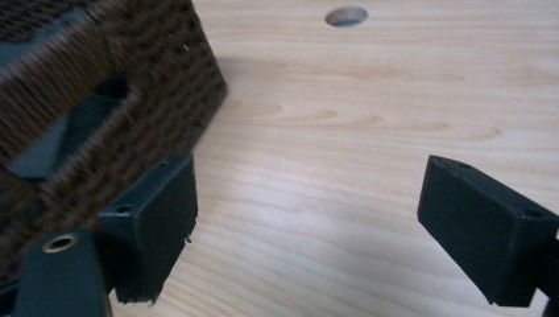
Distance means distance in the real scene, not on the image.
The straight-line distance between the point at (145, 145) and the point at (517, 87) is 11.2 inches.
Between the point at (517, 87) and the point at (224, 62), the one that lies farther from the camera is the point at (224, 62).
In this image, the depth of the point at (145, 145) is roughly 7.9 inches.
Going straight from the point at (529, 160) to the point at (361, 27) covers 8.4 inches.
Along the viewing axis, the point at (455, 106) lies beyond the point at (529, 160) by 1.5 inches.
Between the point at (143, 185) and the point at (361, 27), the one closer to the camera is the point at (143, 185).
